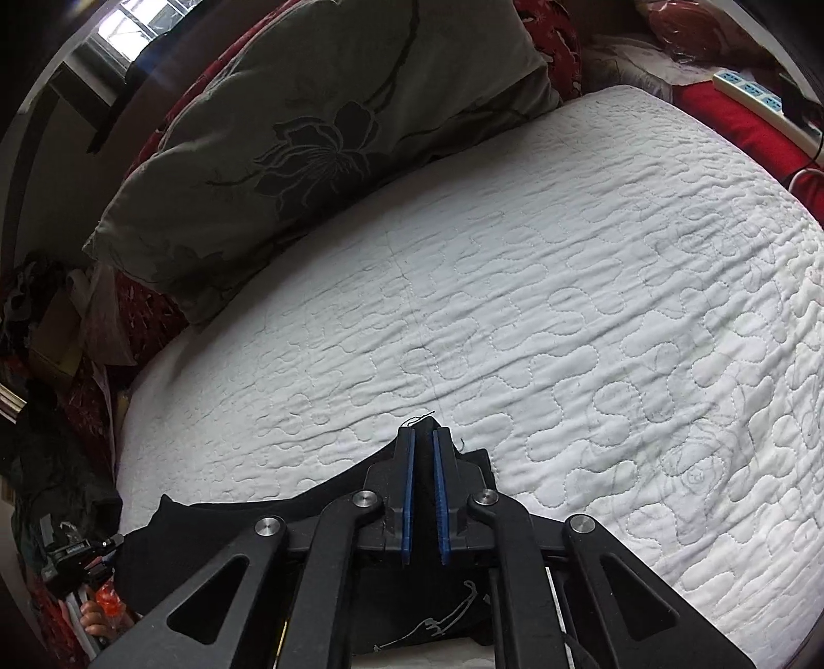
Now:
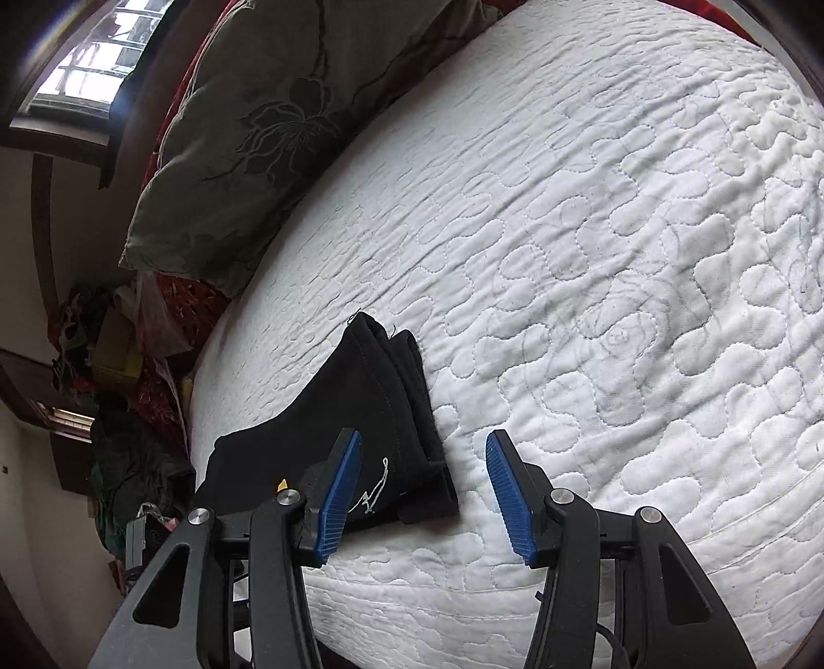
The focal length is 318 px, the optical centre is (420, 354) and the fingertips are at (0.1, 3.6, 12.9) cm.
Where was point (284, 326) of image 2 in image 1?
[280, 391]
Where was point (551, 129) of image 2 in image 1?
[642, 262]
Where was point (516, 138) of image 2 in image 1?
[607, 259]
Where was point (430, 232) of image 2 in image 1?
[509, 338]
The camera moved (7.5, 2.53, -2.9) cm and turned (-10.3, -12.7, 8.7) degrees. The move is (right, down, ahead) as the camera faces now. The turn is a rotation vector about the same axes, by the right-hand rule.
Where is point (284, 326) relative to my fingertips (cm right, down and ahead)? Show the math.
Same point in image 1: (280, 391)
Lens distortion: small
Without the rotation = (280, 391) rotated by (10.3, 12.7, -8.7) degrees = (361, 347)
Parallax in x = 361 - 284 = 77 px
Pixels from centre = 361 - 420 = -59 px
Depth = (focal length * move right - pixels from centre * move ahead) / parallax = (318 * 7.5 - (-59) * (-2.9)) / 77 = (2385 - 171.1) / 77 = 2213.9 / 77 = 28.8 cm
Right of the camera: about -13.2 cm
Down from the camera: about -2.7 cm
Offset = (right, down, depth) - fingertips = (-13.2, -2.7, 28.8) - (0.1, 3.6, 12.9) = (-13.3, -6.3, 15.9) cm
Between the fingers? no
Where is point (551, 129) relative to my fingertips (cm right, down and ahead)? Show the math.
Same point in image 1: (642, 262)
Lens distortion: too large to triangulate
Depth by eye: about 13.1 cm
Right of the camera: about 7.2 cm
Down from the camera: about -12.3 cm
Offset = (right, down, depth) - fingertips = (7.2, -12.3, 13.1) - (0.1, 3.6, 12.9) = (7.1, -15.9, 0.2) cm
Between the fingers? no
